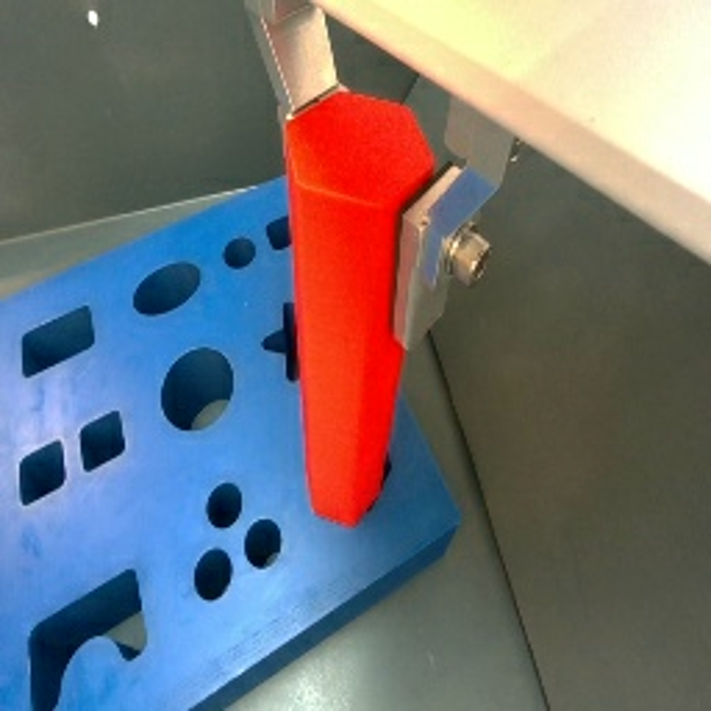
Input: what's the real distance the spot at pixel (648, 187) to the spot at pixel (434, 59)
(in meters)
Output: About 0.039 meters.
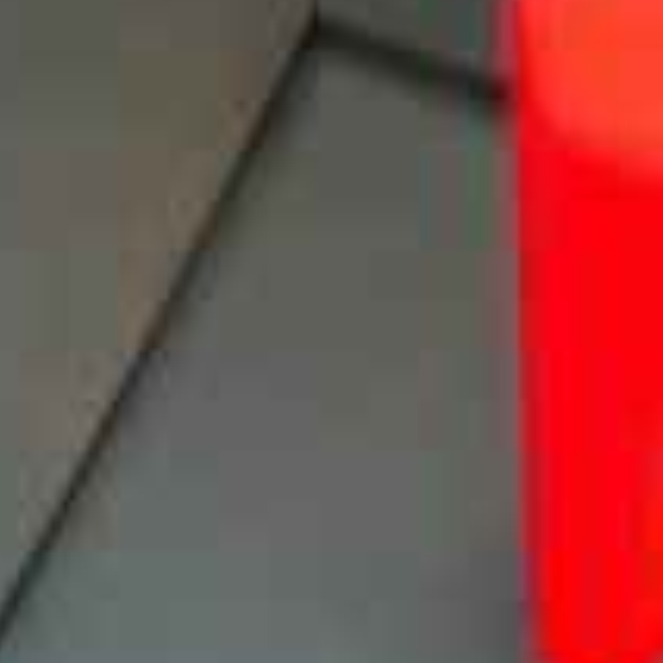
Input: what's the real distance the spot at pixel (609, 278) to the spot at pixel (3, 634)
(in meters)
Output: About 0.197 meters.
